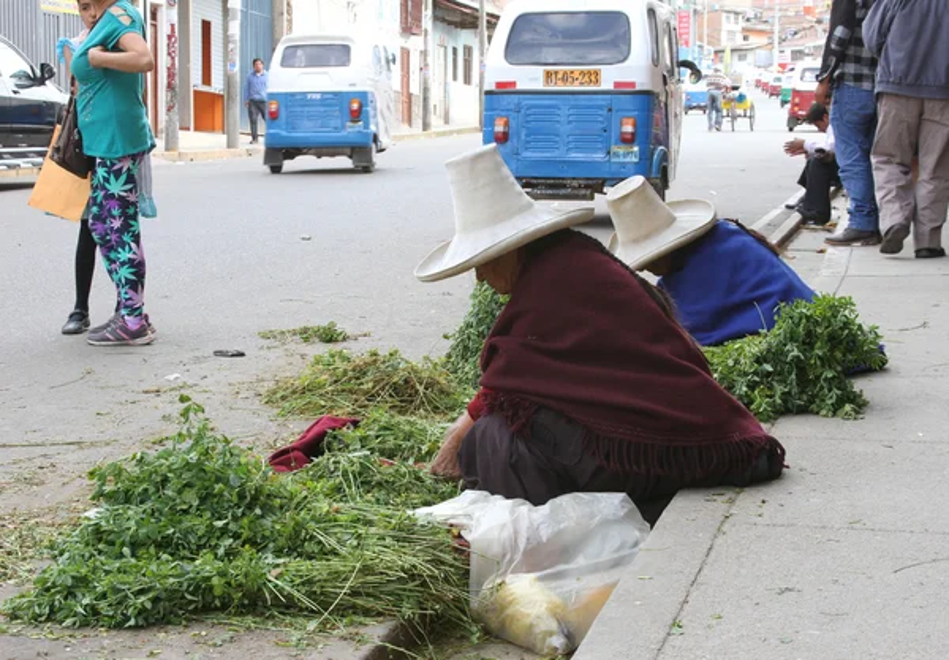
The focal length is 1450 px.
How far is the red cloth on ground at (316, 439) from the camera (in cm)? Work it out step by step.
Edges: (274, 471), (345, 416)
True span ≈ 29.3 cm
Span in the image = sqrt((345 - 274)^2 + (471 - 416)^2) = 90 px
Depth = focal length * true span / span in the image = 1450 * 29.3 / 90 = 472.1 cm
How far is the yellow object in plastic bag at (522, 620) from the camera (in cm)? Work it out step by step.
Edges: (473, 609), (565, 609)
True span ≈ 22.5 cm
Span in the image = 565 - 473 = 92 px
Depth = focal length * true span / span in the image = 1450 * 22.5 / 92 = 354.6 cm
